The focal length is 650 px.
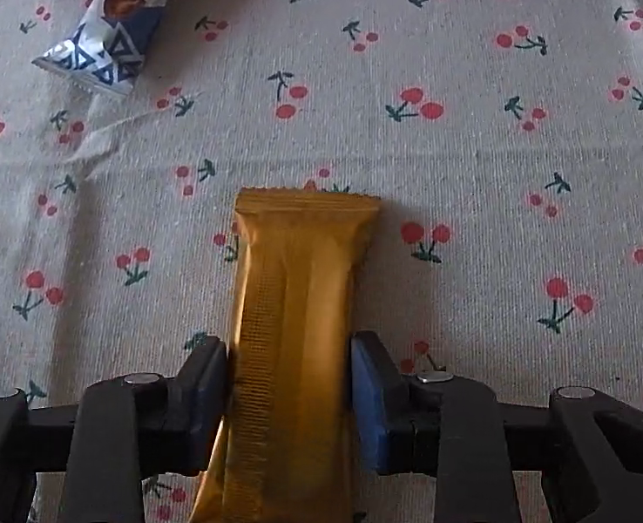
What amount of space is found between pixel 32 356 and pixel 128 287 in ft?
0.116

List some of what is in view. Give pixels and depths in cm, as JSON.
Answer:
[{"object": "cherry-print tablecloth", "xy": [595, 151], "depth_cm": 18.4}, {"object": "gold snack bar", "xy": [294, 343], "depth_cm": 13.8}, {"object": "small blue-and-white triangle-print packet", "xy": [116, 29], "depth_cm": 20.0}]

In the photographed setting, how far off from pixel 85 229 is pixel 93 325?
3.1 cm

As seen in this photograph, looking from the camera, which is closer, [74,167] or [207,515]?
[207,515]

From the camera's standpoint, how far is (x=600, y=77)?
0.193 m

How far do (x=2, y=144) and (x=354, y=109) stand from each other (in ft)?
0.398

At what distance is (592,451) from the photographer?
0.245ft

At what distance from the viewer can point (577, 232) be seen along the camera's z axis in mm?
175

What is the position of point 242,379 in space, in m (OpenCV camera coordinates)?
(-0.016, 0.025, 0.135)

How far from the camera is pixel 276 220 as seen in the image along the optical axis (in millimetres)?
153

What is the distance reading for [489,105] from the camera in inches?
7.61

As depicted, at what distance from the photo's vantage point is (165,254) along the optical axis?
0.186 meters

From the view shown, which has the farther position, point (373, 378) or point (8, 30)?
point (8, 30)

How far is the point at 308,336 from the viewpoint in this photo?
139 mm

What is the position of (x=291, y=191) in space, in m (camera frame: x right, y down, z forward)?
(-0.008, -0.019, 0.179)

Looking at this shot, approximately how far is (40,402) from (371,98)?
0.443 ft

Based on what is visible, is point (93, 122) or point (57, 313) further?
point (93, 122)

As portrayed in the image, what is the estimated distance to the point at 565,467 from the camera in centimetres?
8.1
